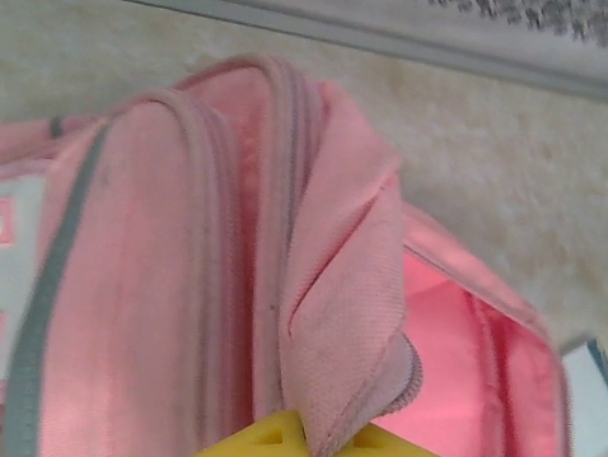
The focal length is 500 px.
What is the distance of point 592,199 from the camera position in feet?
1.794

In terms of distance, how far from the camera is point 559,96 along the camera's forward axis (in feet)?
1.913

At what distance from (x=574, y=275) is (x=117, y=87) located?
1.568ft

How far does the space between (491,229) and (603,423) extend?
8.24 inches

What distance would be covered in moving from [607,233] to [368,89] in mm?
305

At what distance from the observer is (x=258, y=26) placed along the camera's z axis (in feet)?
1.659

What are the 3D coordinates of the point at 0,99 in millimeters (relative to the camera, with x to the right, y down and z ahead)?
(-246, -104, 415)

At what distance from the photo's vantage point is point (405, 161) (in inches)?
19.60

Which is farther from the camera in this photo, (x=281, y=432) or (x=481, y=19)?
(x=481, y=19)

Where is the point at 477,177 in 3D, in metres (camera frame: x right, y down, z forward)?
(0.179, -0.052, 0.515)

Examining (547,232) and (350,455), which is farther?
(547,232)

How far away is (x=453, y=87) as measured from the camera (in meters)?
0.543

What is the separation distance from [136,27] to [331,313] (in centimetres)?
46.1

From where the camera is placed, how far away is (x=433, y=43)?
0.560m

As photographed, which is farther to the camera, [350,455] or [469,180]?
[469,180]

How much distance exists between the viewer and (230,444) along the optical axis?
7.6 centimetres

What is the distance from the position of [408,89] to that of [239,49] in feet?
0.578

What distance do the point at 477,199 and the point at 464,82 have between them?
0.448ft

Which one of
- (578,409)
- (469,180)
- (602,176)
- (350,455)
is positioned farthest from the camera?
(602,176)

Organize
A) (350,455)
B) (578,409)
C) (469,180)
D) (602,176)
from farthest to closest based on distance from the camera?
(602,176), (469,180), (578,409), (350,455)

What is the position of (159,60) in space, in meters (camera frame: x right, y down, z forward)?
(-0.130, -0.151, 0.463)

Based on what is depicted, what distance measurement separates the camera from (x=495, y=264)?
1.598 feet

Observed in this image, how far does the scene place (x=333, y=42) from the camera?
20.66 inches
